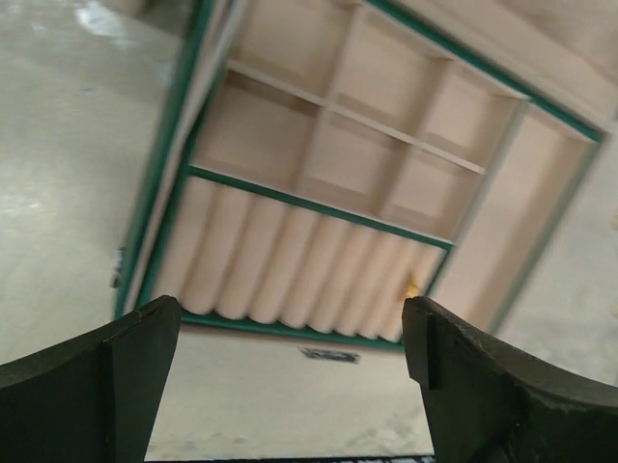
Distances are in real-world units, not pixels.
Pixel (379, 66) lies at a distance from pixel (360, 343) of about 6 inches.
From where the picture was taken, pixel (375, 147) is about 8 inches away.
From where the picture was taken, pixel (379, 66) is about 7 inches away.
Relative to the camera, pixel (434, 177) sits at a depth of 9 inches.
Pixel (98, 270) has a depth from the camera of 9 inches.
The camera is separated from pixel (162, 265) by 7 inches.
